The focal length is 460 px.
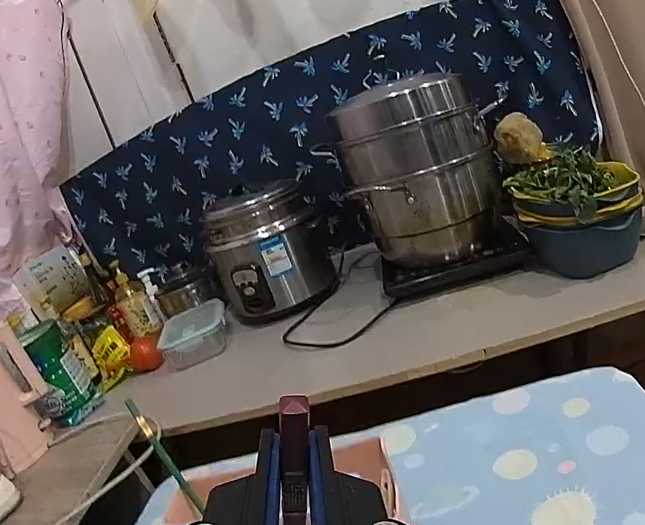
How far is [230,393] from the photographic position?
738mm

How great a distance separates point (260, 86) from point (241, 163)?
204mm

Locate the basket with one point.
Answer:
[387, 464]

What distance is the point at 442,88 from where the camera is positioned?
2.371 ft

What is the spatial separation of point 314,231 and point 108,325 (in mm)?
550

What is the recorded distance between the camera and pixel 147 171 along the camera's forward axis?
1187mm

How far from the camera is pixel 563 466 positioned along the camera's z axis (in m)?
0.387

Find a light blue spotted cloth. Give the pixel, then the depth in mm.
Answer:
[594,502], 329 mm

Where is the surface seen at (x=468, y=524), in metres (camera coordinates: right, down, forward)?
(0.141, 0.238, 0.370)

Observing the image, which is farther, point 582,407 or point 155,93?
point 155,93

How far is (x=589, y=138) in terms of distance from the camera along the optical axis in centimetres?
91.2

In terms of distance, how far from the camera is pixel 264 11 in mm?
1130

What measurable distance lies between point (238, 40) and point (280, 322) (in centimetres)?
77.5

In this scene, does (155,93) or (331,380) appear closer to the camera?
(331,380)

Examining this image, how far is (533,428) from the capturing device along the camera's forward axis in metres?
0.457

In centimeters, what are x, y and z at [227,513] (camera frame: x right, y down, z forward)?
(-1.9, 4.9, 8.1)

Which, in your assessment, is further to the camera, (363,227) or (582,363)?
(363,227)

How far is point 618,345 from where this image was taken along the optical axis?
2.312 feet

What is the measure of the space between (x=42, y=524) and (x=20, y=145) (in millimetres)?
970
